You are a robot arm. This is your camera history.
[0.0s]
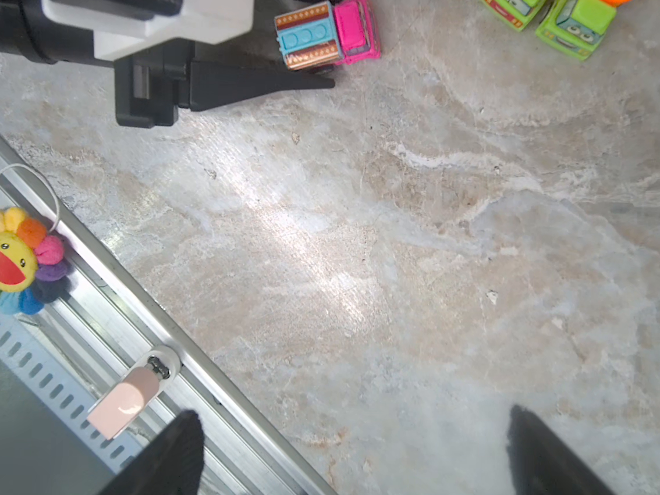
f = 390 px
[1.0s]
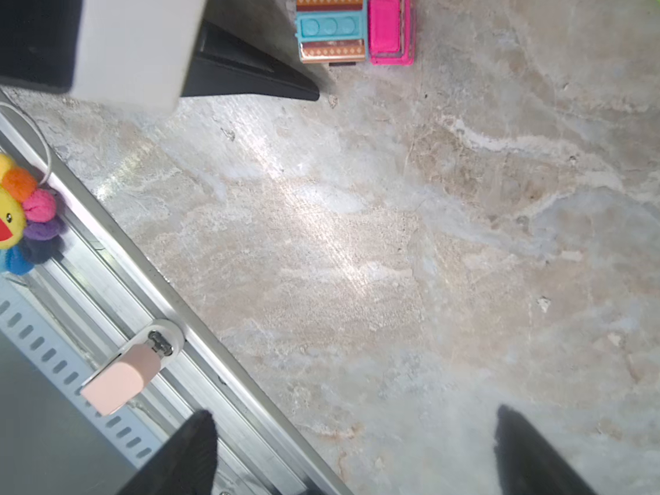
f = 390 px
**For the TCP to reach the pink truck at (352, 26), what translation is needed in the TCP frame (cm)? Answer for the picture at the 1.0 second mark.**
right by 0.1 cm, up by 7.7 cm, forward by 11.8 cm

